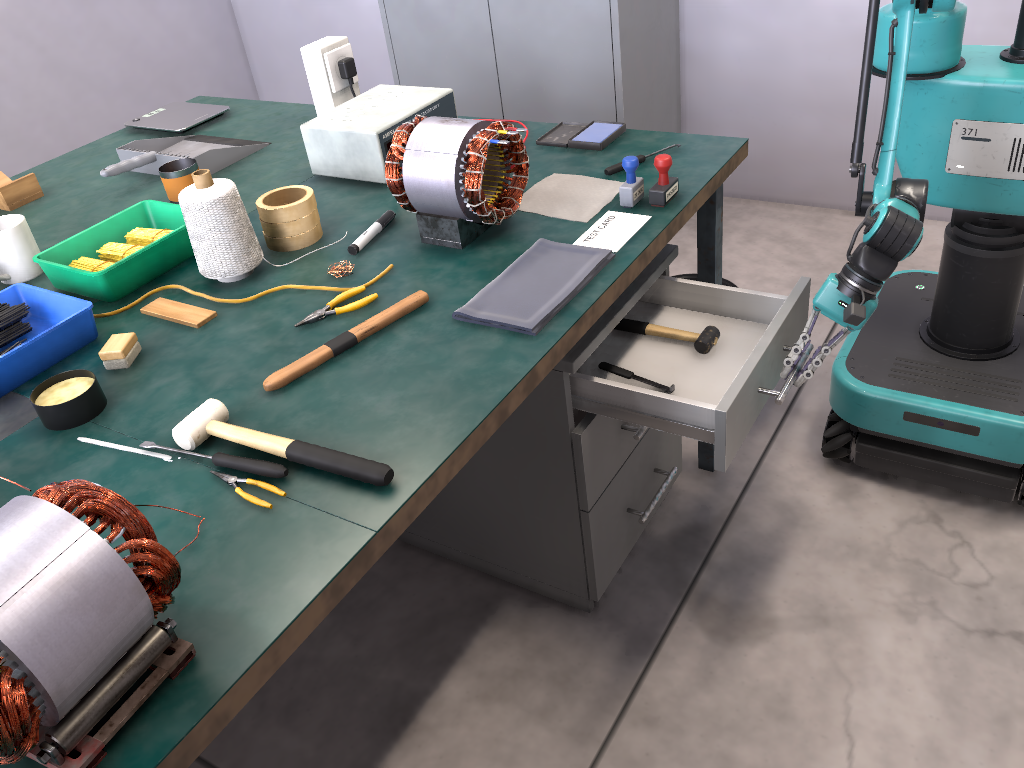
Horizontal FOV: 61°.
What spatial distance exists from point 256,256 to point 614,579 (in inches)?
37.15

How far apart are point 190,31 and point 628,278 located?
128.71 inches

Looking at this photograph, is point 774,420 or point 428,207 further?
point 774,420

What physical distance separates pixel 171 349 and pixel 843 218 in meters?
2.382

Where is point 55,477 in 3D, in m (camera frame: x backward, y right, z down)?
(-1.014, -0.531, 0.109)

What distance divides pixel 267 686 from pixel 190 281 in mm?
790

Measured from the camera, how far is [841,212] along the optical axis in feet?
9.716

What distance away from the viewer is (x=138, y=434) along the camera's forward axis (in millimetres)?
1064

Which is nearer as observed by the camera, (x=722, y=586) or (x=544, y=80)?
(x=722, y=586)

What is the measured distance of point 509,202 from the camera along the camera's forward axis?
1386mm

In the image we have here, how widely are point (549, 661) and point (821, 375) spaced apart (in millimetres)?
1089

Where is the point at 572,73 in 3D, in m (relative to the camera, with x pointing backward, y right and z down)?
(-2.722, 0.189, -0.970)

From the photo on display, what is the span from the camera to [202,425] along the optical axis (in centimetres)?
101.8

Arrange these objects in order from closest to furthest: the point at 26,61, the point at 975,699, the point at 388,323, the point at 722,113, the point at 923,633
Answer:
the point at 388,323
the point at 975,699
the point at 923,633
the point at 722,113
the point at 26,61

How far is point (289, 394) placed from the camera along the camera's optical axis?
109.4cm

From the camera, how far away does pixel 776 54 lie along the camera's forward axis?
9.211 ft

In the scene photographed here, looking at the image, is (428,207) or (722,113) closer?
(428,207)

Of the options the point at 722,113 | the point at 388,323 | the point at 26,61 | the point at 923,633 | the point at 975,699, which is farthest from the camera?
the point at 26,61

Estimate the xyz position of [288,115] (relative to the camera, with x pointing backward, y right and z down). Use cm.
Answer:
(-207.5, -53.2, -63.9)

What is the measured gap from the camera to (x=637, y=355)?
5.071 feet

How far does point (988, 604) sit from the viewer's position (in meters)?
1.610

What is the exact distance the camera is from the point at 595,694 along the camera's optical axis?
156.0 centimetres

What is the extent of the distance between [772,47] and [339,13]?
1831 millimetres
